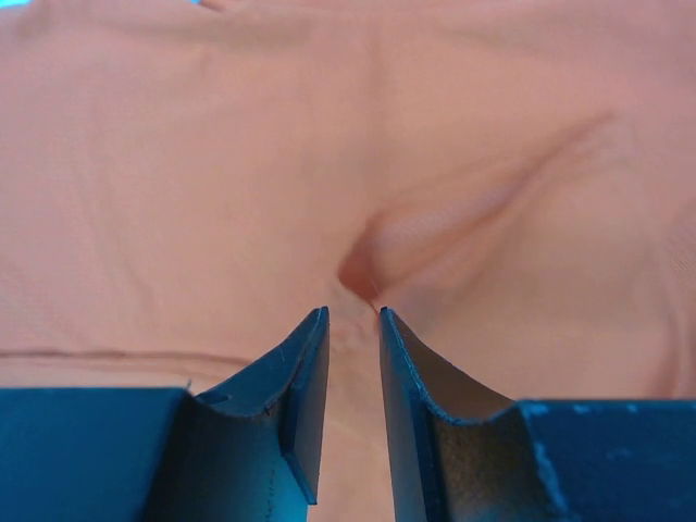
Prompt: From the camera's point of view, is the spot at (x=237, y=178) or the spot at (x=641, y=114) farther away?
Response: the spot at (x=237, y=178)

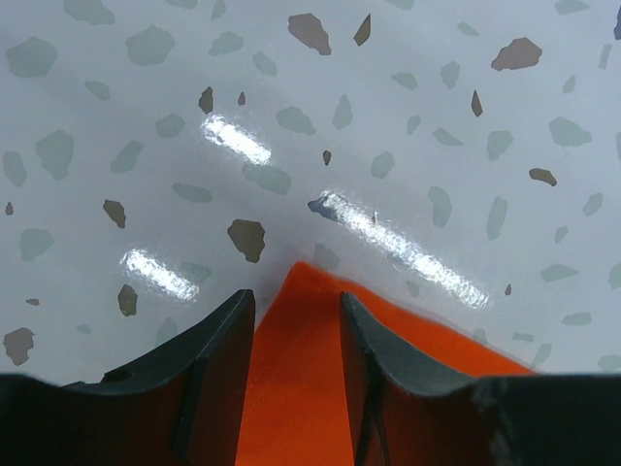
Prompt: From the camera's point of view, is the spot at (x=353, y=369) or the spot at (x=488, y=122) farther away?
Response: the spot at (x=488, y=122)

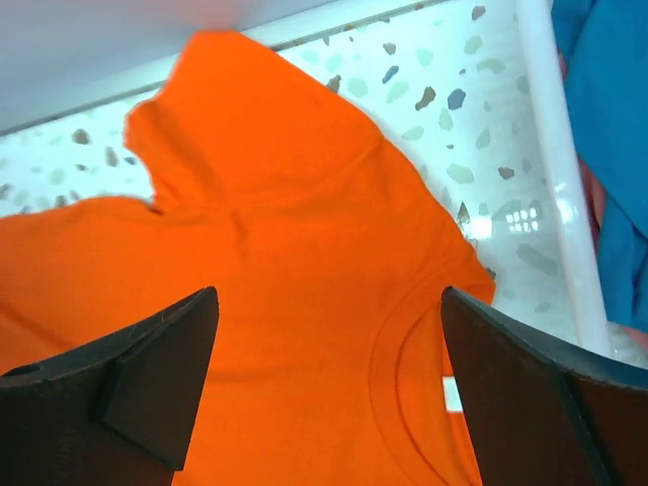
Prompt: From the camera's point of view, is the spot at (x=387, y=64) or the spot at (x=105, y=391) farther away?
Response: the spot at (x=387, y=64)

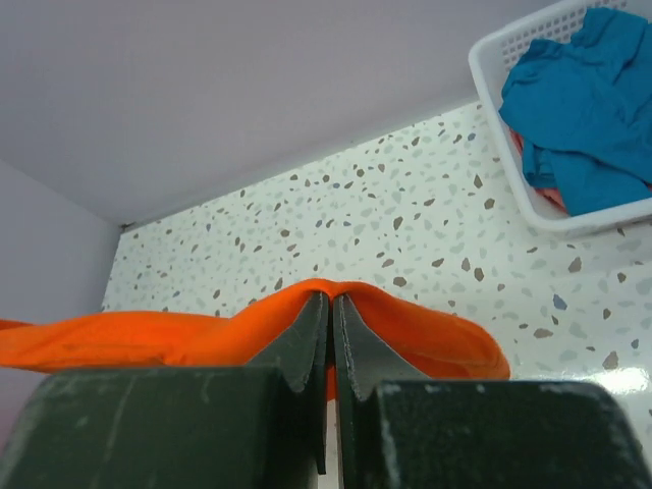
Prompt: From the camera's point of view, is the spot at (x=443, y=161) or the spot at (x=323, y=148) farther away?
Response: the spot at (x=323, y=148)

